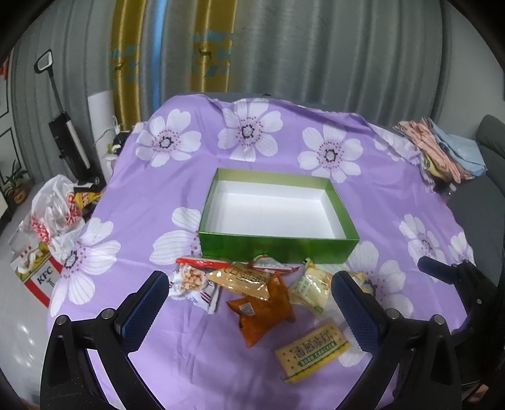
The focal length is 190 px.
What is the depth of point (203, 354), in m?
0.20
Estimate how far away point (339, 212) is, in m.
0.38
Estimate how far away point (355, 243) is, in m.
0.30
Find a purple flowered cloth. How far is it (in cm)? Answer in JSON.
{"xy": [193, 359], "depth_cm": 19.6}
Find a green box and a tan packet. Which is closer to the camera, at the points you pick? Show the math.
Green box: pixel (292, 218), depth: about 42.9 cm
Tan packet: pixel (240, 279), depth: about 23.9 cm
Depths: 23.9 < 42.9
Answer: tan packet
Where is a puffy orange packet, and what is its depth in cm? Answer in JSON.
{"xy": [258, 315], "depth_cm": 21.3}
